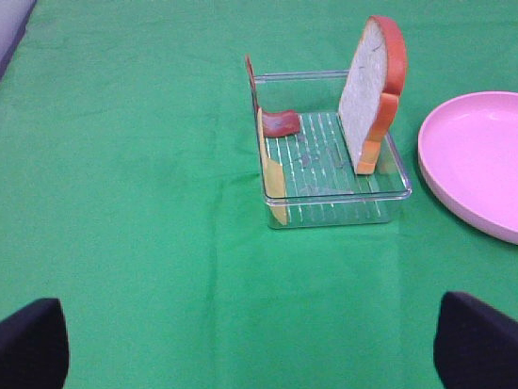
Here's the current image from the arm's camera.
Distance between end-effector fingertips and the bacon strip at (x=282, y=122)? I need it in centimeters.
approximately 42.8 centimeters
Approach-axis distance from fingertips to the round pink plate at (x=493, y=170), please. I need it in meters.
approximately 0.361 meters
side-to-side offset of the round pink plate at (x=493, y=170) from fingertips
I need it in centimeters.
right: 25.7 centimeters
